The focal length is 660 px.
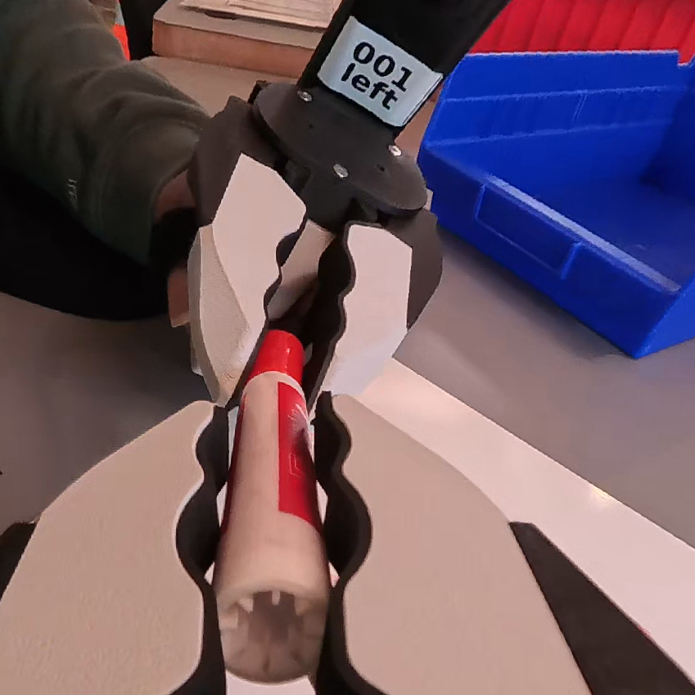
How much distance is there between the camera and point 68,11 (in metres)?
0.363

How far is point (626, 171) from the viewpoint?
0.645 meters

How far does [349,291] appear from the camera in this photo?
0.684 feet

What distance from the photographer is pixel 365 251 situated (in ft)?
0.748

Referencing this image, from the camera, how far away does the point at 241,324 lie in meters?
0.179

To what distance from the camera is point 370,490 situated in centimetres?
9.9

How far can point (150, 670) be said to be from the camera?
0.065 meters

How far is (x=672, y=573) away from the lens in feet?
0.893

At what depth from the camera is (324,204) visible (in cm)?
24.7
